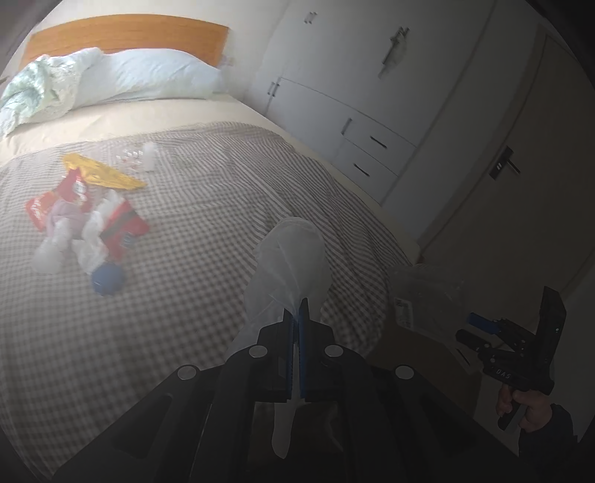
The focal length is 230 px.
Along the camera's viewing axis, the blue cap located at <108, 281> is 22.6 cm out.
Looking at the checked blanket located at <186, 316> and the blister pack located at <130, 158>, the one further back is the blister pack.
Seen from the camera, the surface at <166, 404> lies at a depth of 5.4 cm.
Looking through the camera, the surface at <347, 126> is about 127.8 cm away.
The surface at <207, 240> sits 37.4 cm from the camera.
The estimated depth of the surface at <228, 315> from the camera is 28.9 cm.
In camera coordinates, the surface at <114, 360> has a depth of 16.6 cm.
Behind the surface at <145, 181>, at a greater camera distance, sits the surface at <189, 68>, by 43.2 cm.
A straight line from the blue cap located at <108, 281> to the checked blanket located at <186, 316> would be 12.1 cm long.
